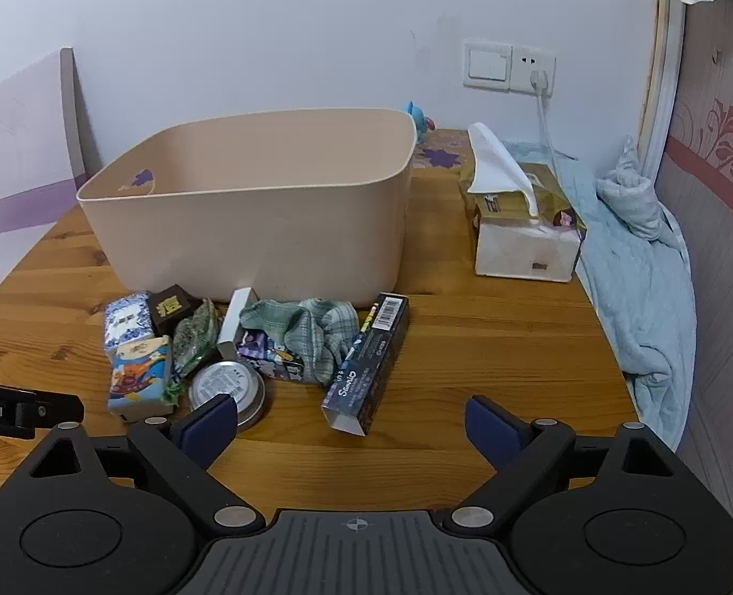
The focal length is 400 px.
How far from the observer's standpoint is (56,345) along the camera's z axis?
1.004ft

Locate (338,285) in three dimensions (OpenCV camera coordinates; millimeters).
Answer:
(-21, -9, 301)

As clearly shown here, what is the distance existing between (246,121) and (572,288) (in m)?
0.384

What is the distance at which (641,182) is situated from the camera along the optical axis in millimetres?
502

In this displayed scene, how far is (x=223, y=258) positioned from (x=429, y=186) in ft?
1.006

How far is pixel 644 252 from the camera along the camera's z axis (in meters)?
0.495

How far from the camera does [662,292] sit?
449 millimetres

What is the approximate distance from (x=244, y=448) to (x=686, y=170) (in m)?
0.808

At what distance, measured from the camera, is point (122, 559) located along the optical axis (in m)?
0.040

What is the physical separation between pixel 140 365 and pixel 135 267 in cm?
10.1

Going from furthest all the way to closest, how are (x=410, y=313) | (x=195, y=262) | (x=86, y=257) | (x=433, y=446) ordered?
(x=86, y=257) → (x=410, y=313) → (x=195, y=262) → (x=433, y=446)

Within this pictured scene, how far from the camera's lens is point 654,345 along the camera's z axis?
16.10 inches

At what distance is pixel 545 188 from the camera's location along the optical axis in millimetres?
346

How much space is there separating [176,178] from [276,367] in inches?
12.19

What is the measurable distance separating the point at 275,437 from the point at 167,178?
1.136 ft

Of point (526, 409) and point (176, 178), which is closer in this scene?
point (526, 409)

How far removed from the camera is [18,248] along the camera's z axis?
73.9cm

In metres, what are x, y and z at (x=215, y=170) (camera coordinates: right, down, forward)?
(-0.182, -0.155, 0.447)

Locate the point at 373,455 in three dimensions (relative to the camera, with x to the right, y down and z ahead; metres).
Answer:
(0.004, 0.096, 0.232)

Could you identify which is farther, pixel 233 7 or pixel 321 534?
pixel 233 7

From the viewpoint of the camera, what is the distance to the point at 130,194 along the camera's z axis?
0.553 metres

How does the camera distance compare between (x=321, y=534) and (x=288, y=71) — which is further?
(x=288, y=71)

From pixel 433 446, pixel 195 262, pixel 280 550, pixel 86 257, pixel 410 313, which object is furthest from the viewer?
pixel 86 257
